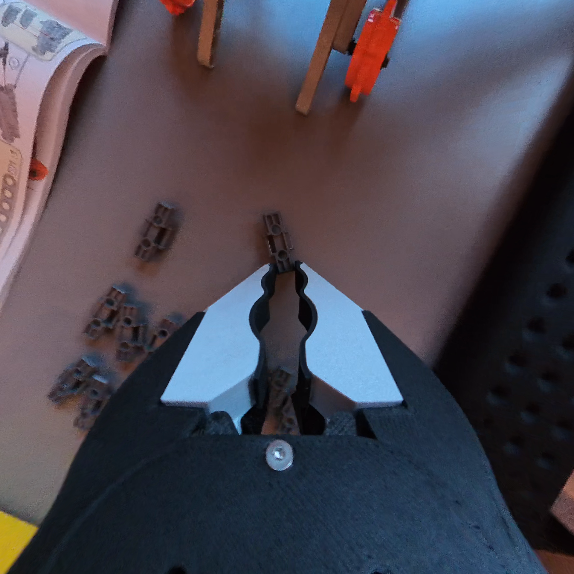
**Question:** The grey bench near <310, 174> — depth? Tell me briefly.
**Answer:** The grey bench near <310, 174> is at a depth of 0.153 metres.

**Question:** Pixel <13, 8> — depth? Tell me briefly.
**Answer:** Pixel <13, 8> is at a depth of 0.130 metres.

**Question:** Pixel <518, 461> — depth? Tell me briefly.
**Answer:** Pixel <518, 461> is at a depth of 0.145 metres.

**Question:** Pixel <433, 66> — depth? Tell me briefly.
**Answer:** Pixel <433, 66> is at a depth of 0.148 metres.

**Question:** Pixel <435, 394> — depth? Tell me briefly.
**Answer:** Pixel <435, 394> is at a depth of 0.065 metres.

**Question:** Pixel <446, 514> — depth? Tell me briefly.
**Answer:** Pixel <446, 514> is at a depth of 0.042 metres.

